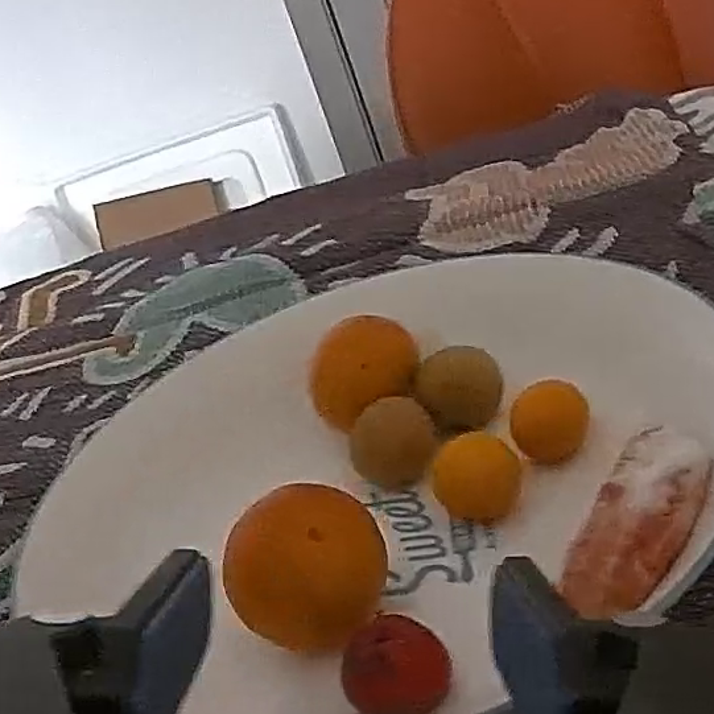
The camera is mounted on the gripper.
[request] If the red fruit at <399, 673> stays put, which way does the white plate at <223, 428> go to reach it, right or left?
A) right
B) left
[reply] A) right
[request] To get the small orange at <304, 565> over to the smaller orange at <547, 422>, would it have to go right or left in the image?
A) right
B) left
[reply] A) right
[request] Relative to the white plate at <223, 428>, is the red fruit at <399, 673> closer to or farther from the camera?
A) closer
B) farther
[reply] A) closer
[request] To reach the red fruit at <399, 673> in this image, which way should the smaller orange at <547, 422> go vertically?
A) up
B) down
[reply] B) down
